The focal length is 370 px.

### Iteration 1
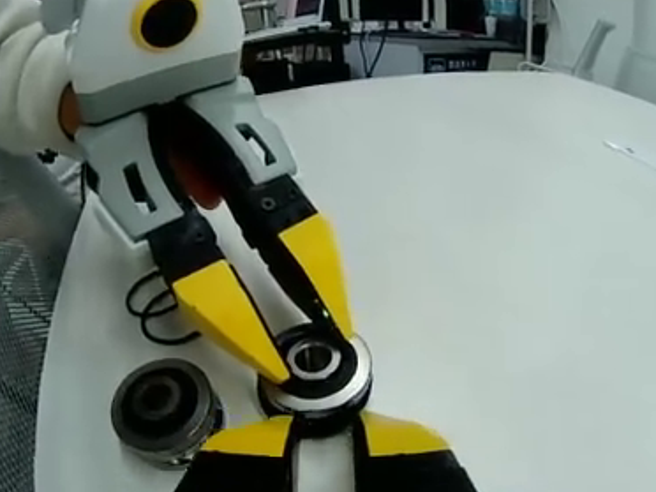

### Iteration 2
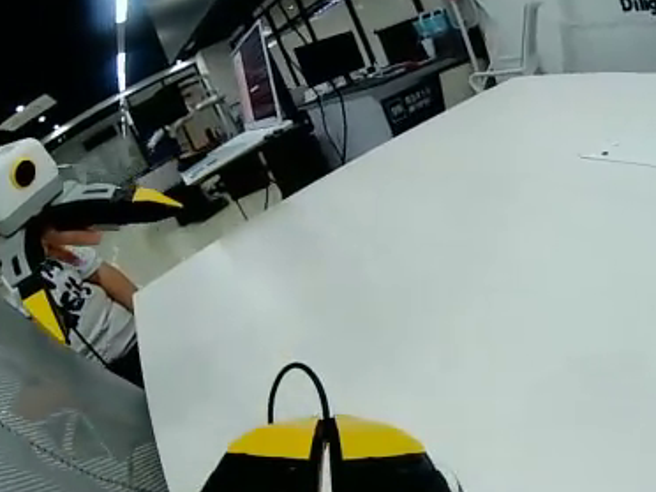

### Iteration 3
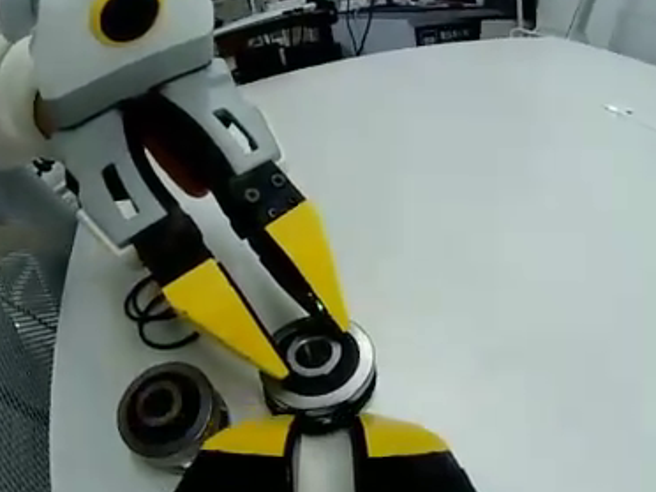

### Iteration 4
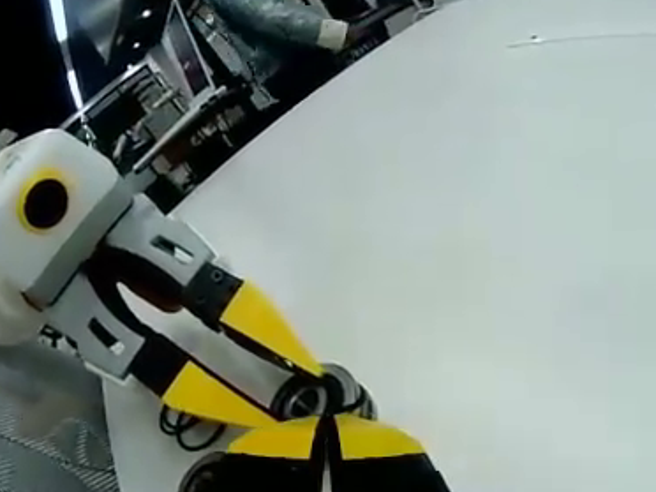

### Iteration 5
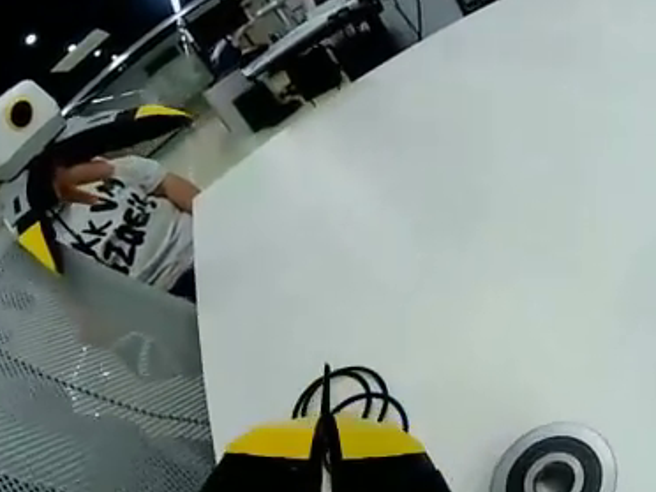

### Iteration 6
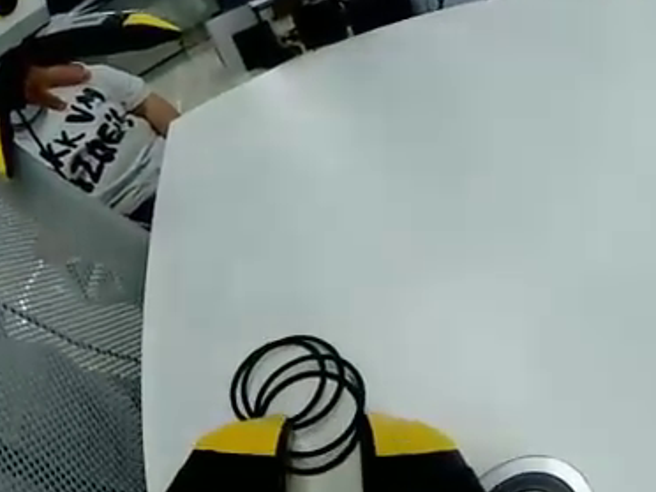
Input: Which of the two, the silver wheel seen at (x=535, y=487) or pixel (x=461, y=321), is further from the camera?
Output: That's pixel (x=461, y=321).
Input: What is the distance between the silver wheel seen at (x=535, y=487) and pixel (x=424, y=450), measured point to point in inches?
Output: Somewhere around 1.4 inches.
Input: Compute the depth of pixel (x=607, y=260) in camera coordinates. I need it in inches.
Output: That's 5.2 inches.
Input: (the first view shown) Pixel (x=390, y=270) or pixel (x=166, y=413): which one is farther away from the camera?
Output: My answer is pixel (x=390, y=270).
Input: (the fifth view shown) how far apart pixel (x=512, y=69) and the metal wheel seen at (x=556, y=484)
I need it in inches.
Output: About 14.8 inches.
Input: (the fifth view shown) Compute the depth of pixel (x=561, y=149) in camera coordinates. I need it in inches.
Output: Around 8.2 inches.
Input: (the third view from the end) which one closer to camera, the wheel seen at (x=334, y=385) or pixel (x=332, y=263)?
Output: It looks like the wheel seen at (x=334, y=385) is nearer.
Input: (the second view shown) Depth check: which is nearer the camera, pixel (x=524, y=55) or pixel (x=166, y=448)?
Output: Looks like pixel (x=166, y=448).
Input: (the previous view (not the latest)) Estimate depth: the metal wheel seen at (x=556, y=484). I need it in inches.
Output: I'd say 3.2 inches.
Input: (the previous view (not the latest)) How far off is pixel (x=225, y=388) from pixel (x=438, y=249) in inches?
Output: About 6.1 inches apart.
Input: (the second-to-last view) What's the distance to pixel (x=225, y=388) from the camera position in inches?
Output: Roughly 8.5 inches.
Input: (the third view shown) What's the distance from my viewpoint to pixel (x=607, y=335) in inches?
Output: Pixel (x=607, y=335) sits about 5.0 inches away.
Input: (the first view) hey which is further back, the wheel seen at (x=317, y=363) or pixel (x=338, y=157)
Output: Pixel (x=338, y=157).
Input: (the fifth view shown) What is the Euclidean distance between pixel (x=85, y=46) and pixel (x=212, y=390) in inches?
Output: The distance is about 216.3 inches.
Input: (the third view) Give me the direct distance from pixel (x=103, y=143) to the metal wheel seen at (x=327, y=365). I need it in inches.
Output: ~4.6 inches
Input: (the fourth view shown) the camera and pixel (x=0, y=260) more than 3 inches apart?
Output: Yes.
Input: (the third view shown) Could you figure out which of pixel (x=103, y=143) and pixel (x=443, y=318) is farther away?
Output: I'd go with pixel (x=443, y=318).
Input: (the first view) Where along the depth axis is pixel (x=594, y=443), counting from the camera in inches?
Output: Maybe 4.0 inches.
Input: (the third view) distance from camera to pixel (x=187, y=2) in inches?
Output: 4.3 inches from the camera.
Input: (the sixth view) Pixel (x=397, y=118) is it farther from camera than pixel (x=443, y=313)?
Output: Yes.
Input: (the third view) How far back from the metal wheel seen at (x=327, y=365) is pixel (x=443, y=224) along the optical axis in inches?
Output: 3.3 inches more distance.
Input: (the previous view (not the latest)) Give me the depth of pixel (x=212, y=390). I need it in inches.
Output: That's 8.7 inches.
